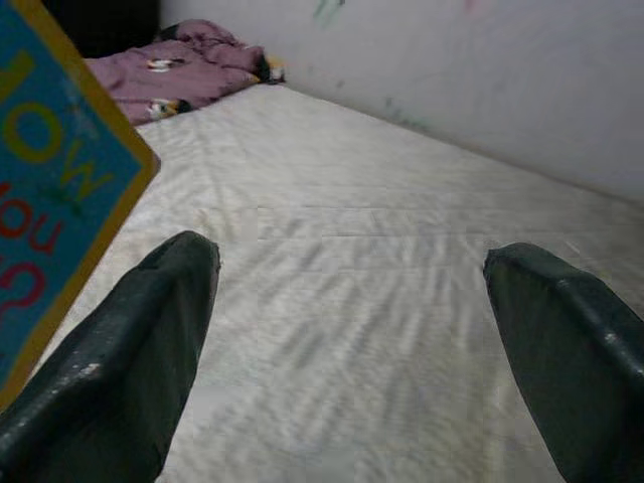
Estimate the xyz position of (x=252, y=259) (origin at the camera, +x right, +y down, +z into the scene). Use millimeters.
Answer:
(-116, 37, 690)

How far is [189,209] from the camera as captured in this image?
772 mm

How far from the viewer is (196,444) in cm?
43.4

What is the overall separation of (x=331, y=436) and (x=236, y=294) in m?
0.248

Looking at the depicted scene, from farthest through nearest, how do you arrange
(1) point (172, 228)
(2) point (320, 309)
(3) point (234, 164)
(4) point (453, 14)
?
(4) point (453, 14) → (3) point (234, 164) → (1) point (172, 228) → (2) point (320, 309)

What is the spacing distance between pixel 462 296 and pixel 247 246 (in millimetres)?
386

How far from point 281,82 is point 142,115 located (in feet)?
2.005

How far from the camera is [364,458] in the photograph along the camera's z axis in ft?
1.496

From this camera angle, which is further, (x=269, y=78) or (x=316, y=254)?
(x=269, y=78)

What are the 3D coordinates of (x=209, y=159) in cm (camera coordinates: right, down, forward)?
(-25.6, -17.8, 94.2)

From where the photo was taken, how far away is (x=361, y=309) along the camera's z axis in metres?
0.642

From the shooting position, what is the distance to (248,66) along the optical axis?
1.395 m

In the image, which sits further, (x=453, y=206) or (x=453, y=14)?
(x=453, y=14)

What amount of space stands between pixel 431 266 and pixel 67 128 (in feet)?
2.135

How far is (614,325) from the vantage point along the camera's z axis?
0.210 feet

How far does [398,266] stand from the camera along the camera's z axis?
0.751 meters

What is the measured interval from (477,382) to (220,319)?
0.369 metres

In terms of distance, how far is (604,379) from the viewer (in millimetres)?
62

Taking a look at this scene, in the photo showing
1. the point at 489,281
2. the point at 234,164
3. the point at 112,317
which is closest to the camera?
the point at 112,317

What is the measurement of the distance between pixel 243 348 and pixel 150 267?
0.490 m

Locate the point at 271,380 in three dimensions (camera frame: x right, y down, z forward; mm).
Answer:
(-62, 179, 511)

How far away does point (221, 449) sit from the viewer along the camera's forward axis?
43.4cm
